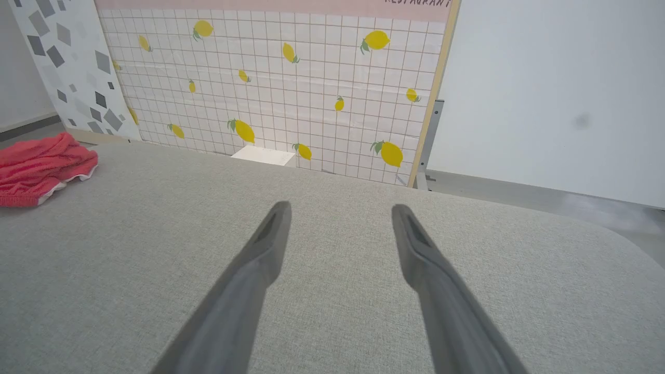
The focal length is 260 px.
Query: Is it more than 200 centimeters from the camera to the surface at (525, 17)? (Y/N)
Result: N
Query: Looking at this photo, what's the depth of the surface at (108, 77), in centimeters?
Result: 104.7 centimeters
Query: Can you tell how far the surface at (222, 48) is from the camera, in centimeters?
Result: 86.9 centimeters
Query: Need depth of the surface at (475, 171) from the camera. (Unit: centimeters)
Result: 105.3 centimeters
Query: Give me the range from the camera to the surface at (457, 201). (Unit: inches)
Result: 16.4 inches
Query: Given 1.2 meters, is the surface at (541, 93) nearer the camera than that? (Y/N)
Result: Y
